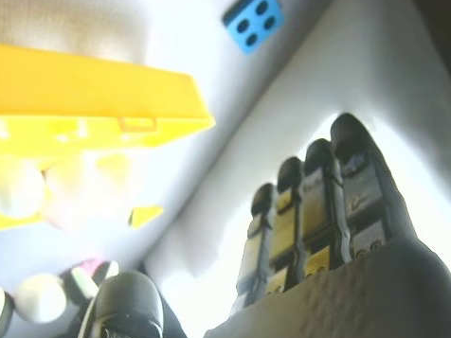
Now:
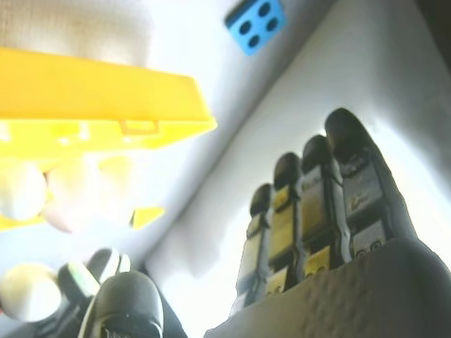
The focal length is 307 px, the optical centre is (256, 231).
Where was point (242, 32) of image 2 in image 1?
[239, 31]
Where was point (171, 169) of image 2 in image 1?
[170, 168]
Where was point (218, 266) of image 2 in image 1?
[217, 265]
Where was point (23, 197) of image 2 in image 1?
[21, 195]
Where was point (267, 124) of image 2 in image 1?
[266, 123]
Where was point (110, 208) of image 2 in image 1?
[108, 207]
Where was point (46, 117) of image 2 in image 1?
[44, 114]
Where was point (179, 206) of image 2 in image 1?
[178, 205]
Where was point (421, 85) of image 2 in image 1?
[419, 84]
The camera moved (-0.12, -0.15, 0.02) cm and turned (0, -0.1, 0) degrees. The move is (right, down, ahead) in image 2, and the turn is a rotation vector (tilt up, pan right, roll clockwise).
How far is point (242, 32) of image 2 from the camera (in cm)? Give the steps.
In image 1: (239, 31)
Lens distortion: small
Without the rotation = (239, 31) rotated by (0, 0.1, 0) degrees = (240, 31)
Disparity in x = 240 − 242 = -2 px, too small to triangulate
Depth ≈ 23.9 cm
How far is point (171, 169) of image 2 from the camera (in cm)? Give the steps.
In image 1: (170, 168)
Lens distortion: small
Without the rotation = (170, 168) rotated by (0, 0.1, 0) degrees = (171, 168)
Disparity in y = 168 − 169 = -1 px, too small to triangulate
Depth ≈ 36.4 cm
